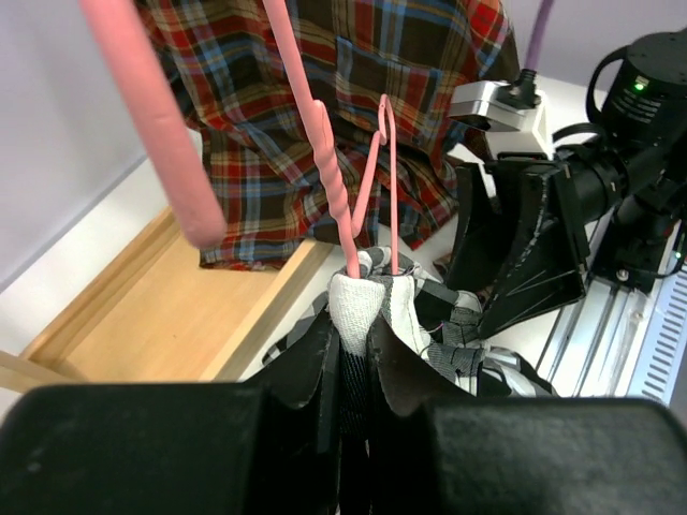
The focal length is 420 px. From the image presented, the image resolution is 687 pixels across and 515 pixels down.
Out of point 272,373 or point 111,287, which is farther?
point 111,287

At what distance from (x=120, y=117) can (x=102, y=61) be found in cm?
9.0

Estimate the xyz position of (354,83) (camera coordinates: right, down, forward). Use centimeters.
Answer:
(0.6, -19.1, 45.5)

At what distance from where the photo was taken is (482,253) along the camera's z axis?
0.35 m

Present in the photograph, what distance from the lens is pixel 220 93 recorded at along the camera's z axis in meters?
0.54

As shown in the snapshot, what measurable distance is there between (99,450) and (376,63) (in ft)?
1.45

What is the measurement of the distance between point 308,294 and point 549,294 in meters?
0.33

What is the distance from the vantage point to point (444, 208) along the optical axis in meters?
0.56

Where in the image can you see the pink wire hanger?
(335, 193)

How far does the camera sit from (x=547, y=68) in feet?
2.50

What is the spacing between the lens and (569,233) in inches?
10.93

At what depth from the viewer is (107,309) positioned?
576 millimetres

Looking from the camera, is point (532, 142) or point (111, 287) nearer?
point (532, 142)

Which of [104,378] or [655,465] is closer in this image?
[655,465]

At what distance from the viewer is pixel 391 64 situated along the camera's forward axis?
410mm

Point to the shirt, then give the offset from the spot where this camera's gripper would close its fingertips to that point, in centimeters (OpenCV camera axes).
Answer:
(360, 306), offset (0.2, -0.6, -3.9)

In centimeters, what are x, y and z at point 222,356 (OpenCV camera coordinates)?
(-14.4, 11.2, 47.6)

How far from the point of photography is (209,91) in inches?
20.73

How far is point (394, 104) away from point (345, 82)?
0.06m
